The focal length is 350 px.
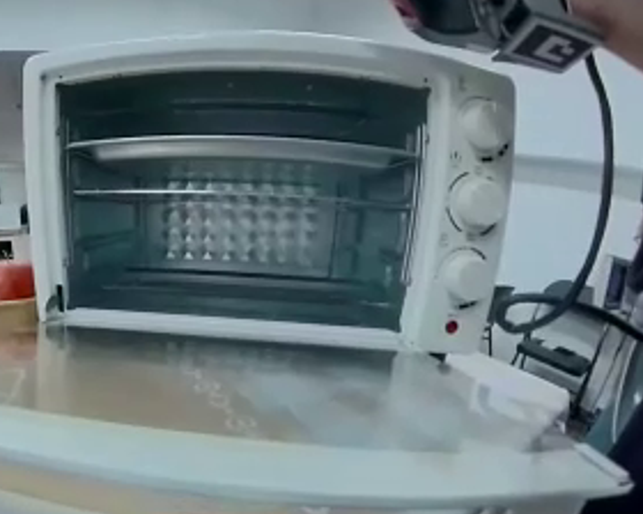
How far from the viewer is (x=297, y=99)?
0.321 m

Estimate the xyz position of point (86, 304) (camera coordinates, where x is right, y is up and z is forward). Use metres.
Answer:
(-0.222, -0.036, 0.280)

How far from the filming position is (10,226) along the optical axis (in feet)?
7.582

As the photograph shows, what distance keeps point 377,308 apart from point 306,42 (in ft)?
0.790

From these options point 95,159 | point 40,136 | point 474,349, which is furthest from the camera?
point 474,349

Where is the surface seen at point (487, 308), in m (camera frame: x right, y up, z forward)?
(0.153, -0.040, 0.327)

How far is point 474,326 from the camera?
32.7 cm

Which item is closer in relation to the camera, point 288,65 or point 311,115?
point 288,65

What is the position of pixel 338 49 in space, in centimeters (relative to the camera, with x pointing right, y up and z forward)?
(2.2, 16.5, 28.2)

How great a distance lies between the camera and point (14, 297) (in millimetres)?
250

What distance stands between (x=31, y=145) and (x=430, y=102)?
340mm

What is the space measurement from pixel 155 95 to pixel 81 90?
67 millimetres

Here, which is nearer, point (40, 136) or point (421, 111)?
point (40, 136)

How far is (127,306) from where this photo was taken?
0.288m

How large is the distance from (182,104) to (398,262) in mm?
244

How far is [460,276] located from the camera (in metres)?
0.307

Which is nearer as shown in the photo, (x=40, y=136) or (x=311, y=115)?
(x=40, y=136)

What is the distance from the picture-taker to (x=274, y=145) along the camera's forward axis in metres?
0.295

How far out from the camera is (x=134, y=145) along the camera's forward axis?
0.888 ft

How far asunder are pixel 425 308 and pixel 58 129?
0.357 metres

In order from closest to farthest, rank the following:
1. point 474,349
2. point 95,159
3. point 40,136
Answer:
point 40,136, point 95,159, point 474,349

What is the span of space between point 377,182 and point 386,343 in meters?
0.151

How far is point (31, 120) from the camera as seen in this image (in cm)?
23.2
